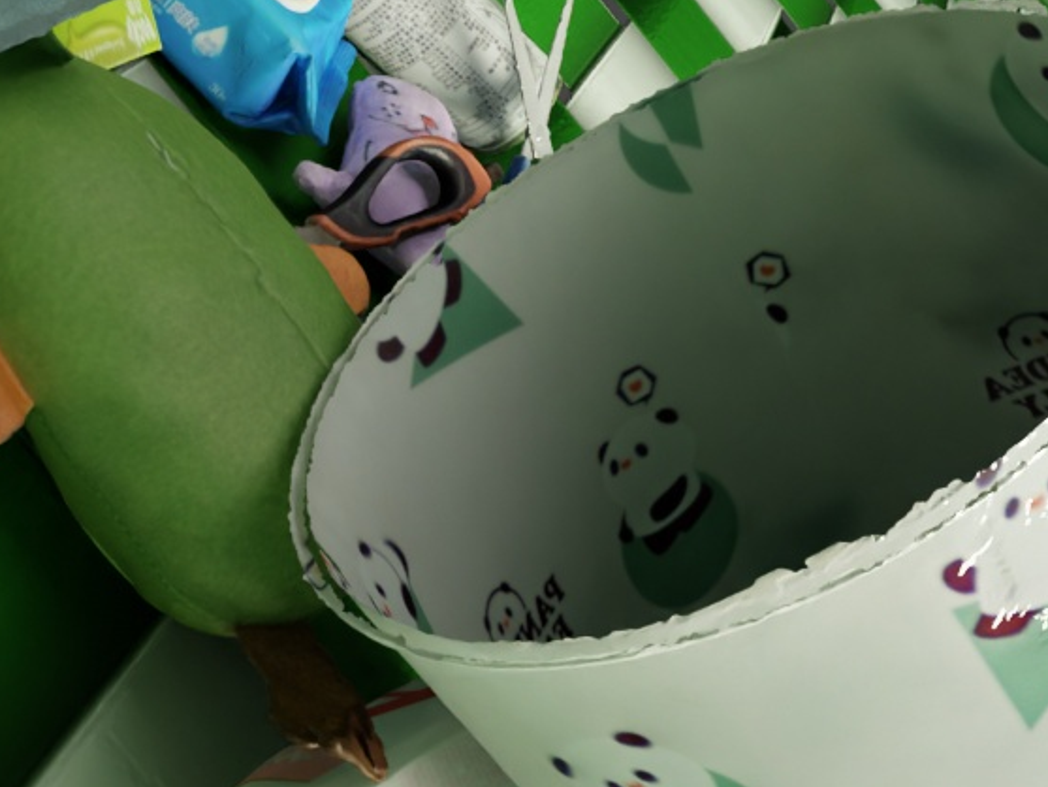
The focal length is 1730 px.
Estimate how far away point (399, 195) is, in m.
0.701
